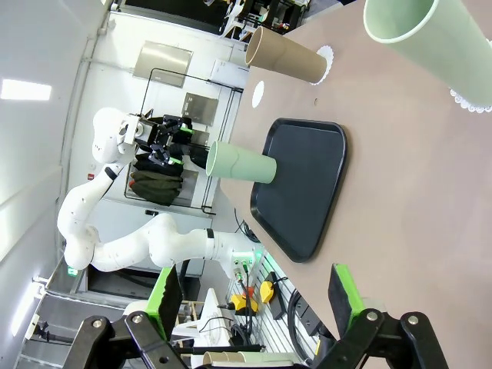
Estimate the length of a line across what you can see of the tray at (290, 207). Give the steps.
Real size ≈ 26.5 cm
Edge pixels: (280, 247), (314, 122)
Apparent size = √((314 - 280)² + (247 - 122)²) = 130 px
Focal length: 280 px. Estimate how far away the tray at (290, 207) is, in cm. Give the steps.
Depth = focal length · real size / apparent size = 280 · 26.5 / 130 = 57.1 cm
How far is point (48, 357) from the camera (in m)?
2.12
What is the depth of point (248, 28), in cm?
271.2
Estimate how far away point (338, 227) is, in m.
0.43
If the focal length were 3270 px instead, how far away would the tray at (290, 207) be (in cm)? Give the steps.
Depth = focal length · real size / apparent size = 3270 · 26.5 / 130 = 666.6 cm
